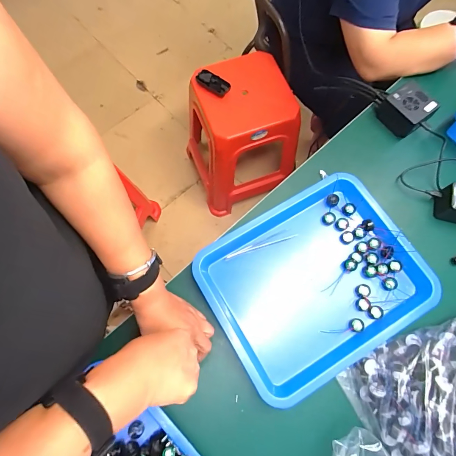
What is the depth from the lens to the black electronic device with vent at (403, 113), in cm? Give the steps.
Opposite edges: (385, 127), (423, 91)
Physical size across the line of sight ≈ 10.0 cm
Size in the image = sqrt((423 - 385)^2 + (127 - 91)^2) = 52 px
Focal length ≈ 300 px
Depth = focal length * physical size / size in the image = 300 * 10.0 / 52 = 57.7 cm
